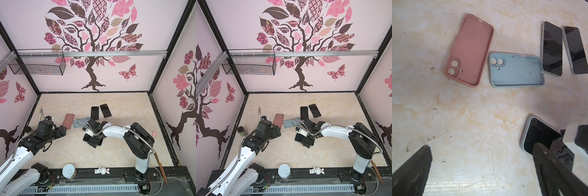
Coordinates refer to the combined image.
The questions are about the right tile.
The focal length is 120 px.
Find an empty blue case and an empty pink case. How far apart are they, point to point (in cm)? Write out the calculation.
Empty blue case: at (516, 70), depth ≈ 29.3 cm
Empty pink case: at (469, 50), depth ≈ 26.1 cm
Offset across the image ≈ 11.8 cm
Depth offset = 29.3 − 26.1 = 3.2 cm
Distance = √(offset across the image² + depth offset²) = √(11.8² + 3.2²) = 12.2 cm
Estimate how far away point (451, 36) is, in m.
0.256
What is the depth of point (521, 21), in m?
0.332
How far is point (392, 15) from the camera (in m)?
0.225
